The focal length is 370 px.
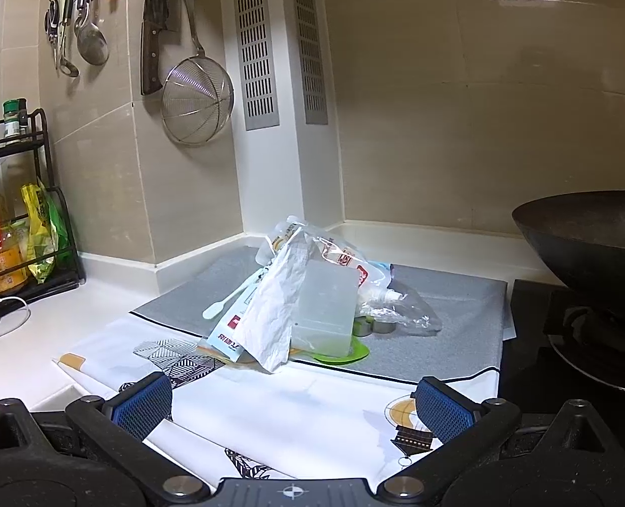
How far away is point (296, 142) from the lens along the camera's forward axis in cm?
63.7

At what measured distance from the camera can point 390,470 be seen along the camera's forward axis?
21.6 centimetres

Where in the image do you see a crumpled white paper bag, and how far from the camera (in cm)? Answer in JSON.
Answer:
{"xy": [269, 313], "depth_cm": 36.9}

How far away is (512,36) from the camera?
501 millimetres

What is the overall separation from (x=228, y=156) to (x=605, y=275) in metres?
0.643

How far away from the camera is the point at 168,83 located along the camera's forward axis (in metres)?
0.523

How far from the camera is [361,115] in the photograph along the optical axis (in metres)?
0.702

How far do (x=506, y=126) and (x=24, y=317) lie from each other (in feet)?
3.097

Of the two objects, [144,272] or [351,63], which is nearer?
[144,272]

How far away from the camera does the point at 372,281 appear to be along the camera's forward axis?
0.474 meters

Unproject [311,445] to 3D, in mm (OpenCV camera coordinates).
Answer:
(1, 140, 247)

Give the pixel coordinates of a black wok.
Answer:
(609, 239)

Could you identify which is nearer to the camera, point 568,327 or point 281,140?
point 568,327

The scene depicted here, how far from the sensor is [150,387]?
105 millimetres

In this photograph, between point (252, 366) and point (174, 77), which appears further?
point (174, 77)

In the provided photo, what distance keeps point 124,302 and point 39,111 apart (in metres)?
0.512

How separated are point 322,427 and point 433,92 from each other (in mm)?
592

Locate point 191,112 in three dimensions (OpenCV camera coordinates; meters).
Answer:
(-0.198, -0.239, 0.571)

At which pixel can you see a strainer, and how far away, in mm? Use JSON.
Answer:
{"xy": [196, 99], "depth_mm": 562}

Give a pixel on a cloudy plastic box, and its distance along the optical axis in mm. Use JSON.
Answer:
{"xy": [328, 304], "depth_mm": 385}

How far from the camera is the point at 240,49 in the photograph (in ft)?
2.076
